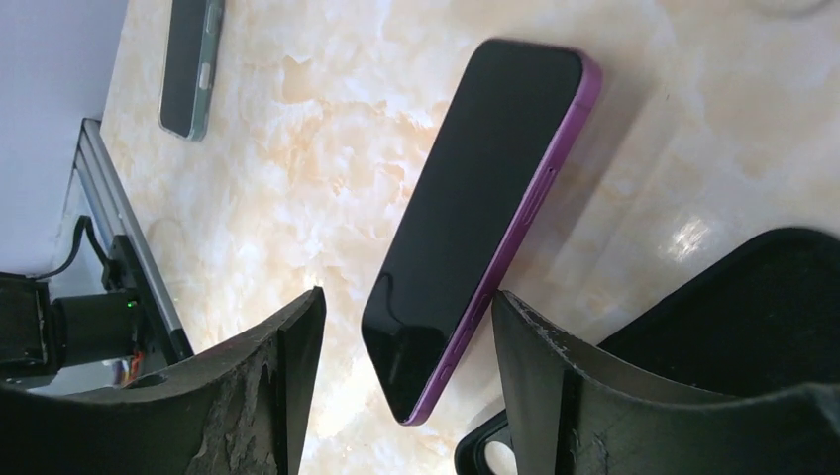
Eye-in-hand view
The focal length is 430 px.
- Within 40mm, is the end effector aimed at the purple phone at [529, 88]? Return a boolean.
- False
- From the fingertips, how far forward (along the gripper axis) is the purple phone at [529, 88] in mm?
- 51mm
